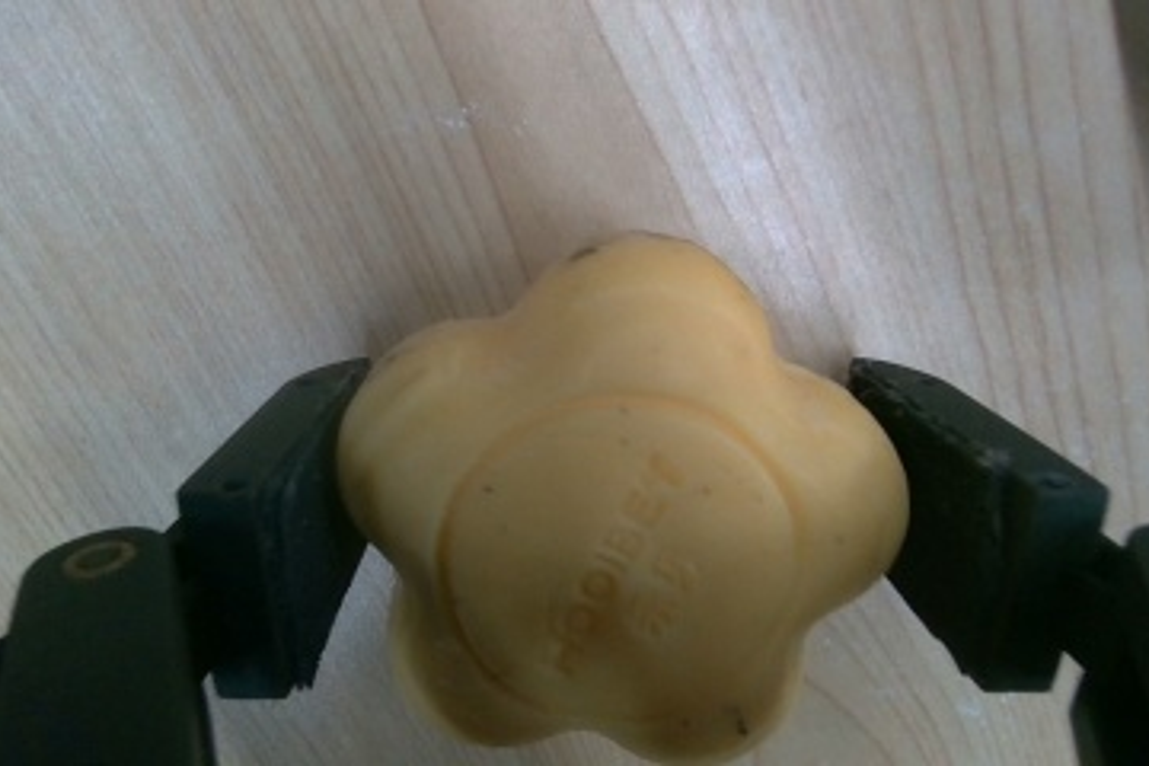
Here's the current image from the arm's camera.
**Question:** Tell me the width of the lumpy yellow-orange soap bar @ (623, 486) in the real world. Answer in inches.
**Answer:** 2 in

